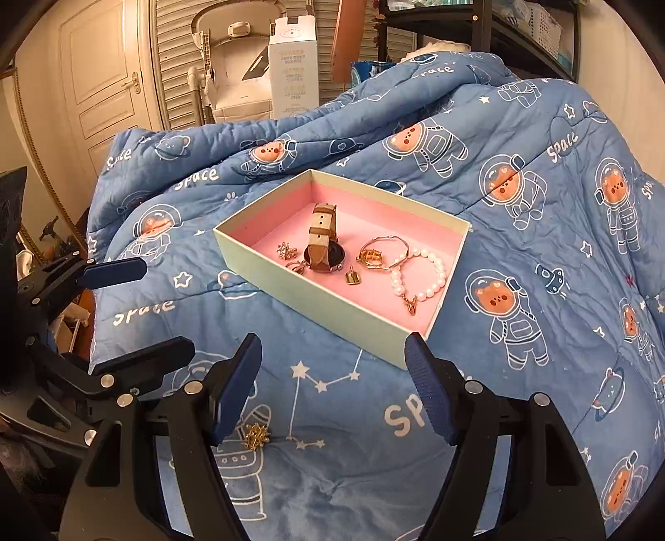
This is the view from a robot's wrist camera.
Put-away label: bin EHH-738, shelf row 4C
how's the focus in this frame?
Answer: mostly sharp, slightly soft background
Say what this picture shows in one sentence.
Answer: A black two-fingered gripper is open over a blue space-themed quilt, with a shallow open box of jewelry and a watch sitting on it.
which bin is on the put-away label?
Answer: The label says bin EHH-738.
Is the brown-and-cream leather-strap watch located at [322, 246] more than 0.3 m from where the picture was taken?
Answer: nope
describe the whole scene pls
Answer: A blue quilt printed with cartoon astronauts and stars covers most of the view, with a pale green, pink-lined box holding a watch, bracelets and small trinkets on top. One gold trinket lies on the quilt outside the box, near the left finger of a black gripper. Behind are a door, a white chair-like item, a white carton and a dark shelf.
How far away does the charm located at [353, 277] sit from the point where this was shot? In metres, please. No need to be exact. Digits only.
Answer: 0.24
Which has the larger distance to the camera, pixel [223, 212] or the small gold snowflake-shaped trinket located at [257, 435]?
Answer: pixel [223, 212]
